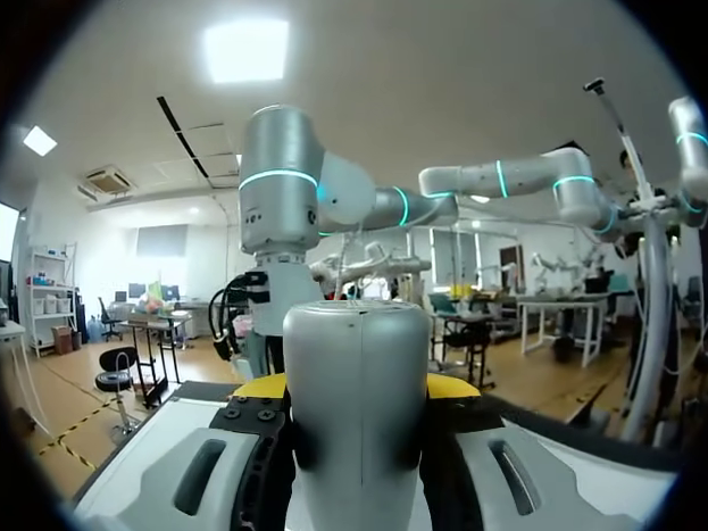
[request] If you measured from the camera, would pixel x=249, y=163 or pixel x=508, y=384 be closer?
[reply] Pixel x=249, y=163
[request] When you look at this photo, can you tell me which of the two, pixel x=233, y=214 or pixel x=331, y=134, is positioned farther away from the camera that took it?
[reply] Pixel x=233, y=214
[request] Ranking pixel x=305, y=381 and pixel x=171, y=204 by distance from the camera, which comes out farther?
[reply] Pixel x=171, y=204
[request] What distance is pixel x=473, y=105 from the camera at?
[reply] 171 centimeters
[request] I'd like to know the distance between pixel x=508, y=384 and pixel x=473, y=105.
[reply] 271 centimeters
